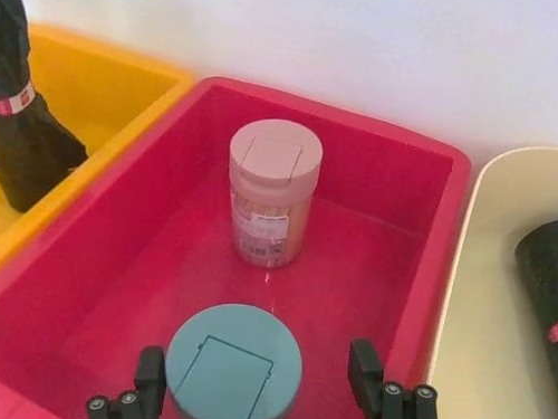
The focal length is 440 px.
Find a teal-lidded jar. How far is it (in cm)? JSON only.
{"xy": [232, 379], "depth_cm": 15.4}
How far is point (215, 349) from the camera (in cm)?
16.0
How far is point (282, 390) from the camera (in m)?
0.159
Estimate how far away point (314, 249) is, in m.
0.296
